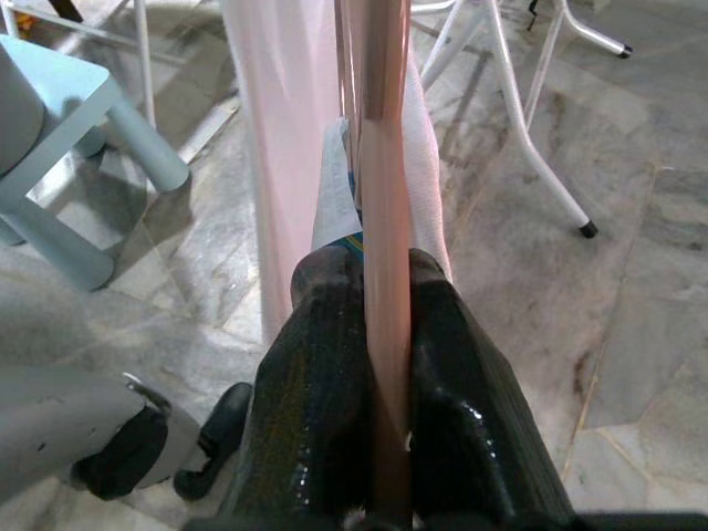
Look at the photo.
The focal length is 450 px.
Input: Depth to the surface at <560, 102>, please. Round it.
Output: 105 centimeters
Input: Can you tell how far the surface at <486, 72> is from the camera? Round it.
Output: 111 centimeters
Input: If I'm looking through this camera, how far away is the surface at <176, 103>? Round it.
Output: 110 centimeters
Input: For this image, determine the depth of the surface at <195, 381>. Round it.
Output: 79 centimeters
Input: Out of the surface at <682, 456> and the surface at <197, 128>, which one is the farther away?
Output: the surface at <197, 128>
